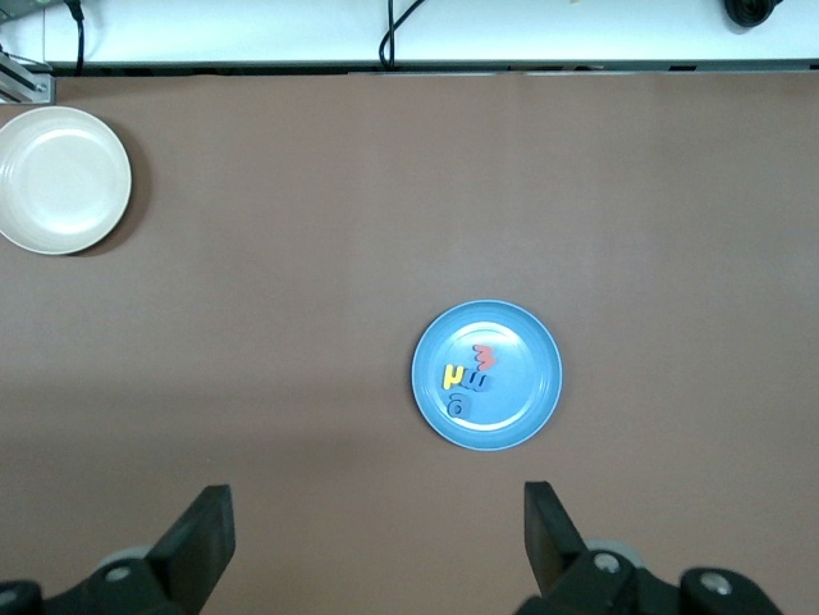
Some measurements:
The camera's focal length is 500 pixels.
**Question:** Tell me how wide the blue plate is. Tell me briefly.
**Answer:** Roughly 7.7 in.

